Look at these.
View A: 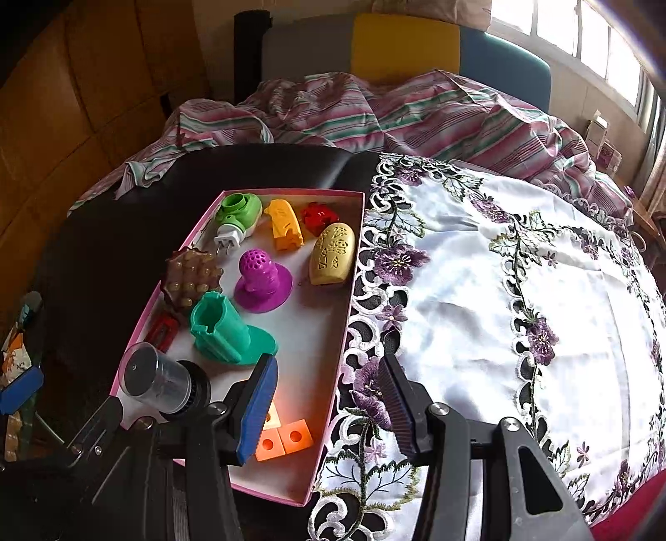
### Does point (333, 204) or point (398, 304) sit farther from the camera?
point (333, 204)

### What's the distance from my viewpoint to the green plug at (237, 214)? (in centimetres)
26

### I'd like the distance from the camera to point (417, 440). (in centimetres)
7

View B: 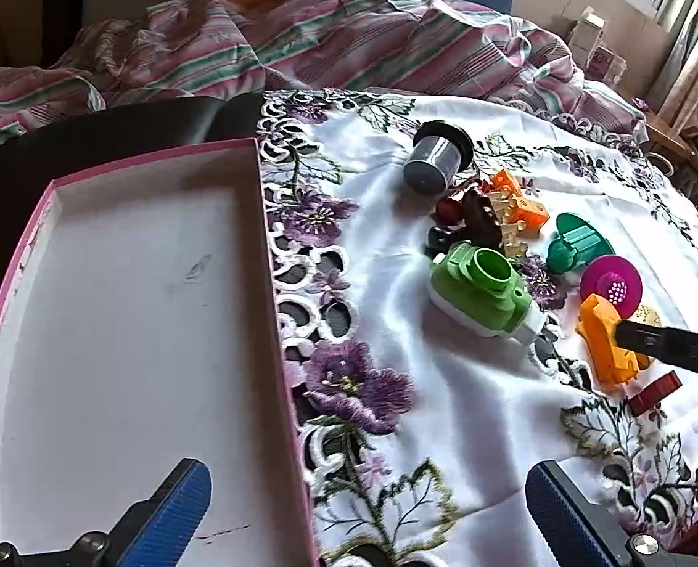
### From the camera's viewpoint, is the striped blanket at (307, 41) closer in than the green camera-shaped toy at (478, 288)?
no

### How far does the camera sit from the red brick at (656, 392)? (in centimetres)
19

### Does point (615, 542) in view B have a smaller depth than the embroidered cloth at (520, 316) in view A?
yes

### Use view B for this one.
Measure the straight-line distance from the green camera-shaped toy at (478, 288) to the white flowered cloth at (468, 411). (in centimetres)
7

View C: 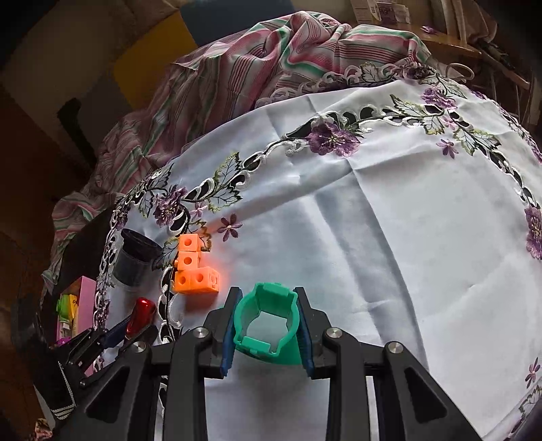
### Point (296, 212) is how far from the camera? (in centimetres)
19

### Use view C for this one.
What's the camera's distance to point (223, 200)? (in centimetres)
23

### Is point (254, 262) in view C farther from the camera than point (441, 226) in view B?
no

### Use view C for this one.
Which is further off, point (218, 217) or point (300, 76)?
point (300, 76)

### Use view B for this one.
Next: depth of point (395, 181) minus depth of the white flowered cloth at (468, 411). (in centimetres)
13

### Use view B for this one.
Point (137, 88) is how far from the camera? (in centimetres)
51

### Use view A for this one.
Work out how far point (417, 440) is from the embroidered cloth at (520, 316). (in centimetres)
23

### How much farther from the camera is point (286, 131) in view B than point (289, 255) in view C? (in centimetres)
19

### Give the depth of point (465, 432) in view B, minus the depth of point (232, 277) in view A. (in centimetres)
-7

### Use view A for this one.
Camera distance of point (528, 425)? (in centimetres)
15

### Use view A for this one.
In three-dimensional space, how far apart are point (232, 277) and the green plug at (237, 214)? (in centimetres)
7

